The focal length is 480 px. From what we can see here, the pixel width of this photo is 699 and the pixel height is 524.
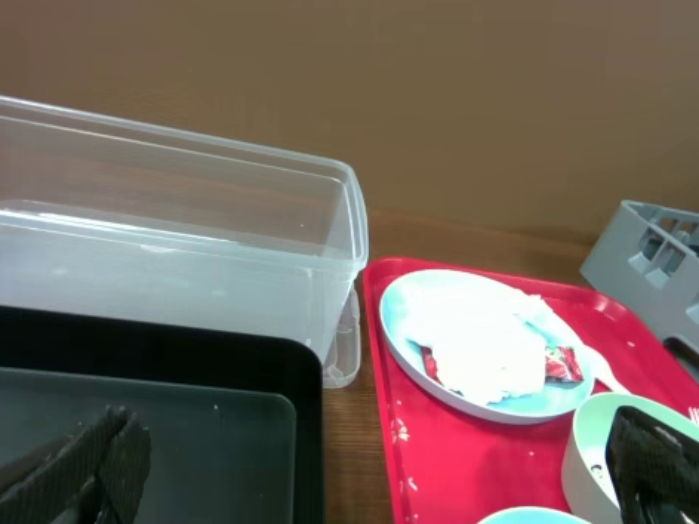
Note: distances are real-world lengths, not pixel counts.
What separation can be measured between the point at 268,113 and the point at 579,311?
16.45 inches

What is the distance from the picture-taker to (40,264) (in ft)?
0.92

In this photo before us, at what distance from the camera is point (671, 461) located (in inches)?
2.82

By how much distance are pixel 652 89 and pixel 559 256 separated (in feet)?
0.79

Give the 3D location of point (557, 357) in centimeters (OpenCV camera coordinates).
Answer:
(17.8, 8.2, 39.9)

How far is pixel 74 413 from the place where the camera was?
0.927 ft

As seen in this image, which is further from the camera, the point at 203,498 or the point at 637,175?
the point at 637,175

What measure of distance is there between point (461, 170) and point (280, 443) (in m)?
0.44

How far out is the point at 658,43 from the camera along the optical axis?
55.6 cm

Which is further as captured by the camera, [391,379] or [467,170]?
[467,170]

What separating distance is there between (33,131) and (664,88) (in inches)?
27.36

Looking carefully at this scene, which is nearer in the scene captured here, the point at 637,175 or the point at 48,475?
the point at 48,475

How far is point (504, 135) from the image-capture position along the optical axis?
0.60m

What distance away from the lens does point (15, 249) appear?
10.72 inches

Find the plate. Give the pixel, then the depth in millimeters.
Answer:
(514, 407), 353 millimeters

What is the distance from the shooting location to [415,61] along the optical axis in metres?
0.55

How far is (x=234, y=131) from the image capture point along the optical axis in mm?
579

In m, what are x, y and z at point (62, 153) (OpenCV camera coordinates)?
(-0.244, -0.093, 0.422)
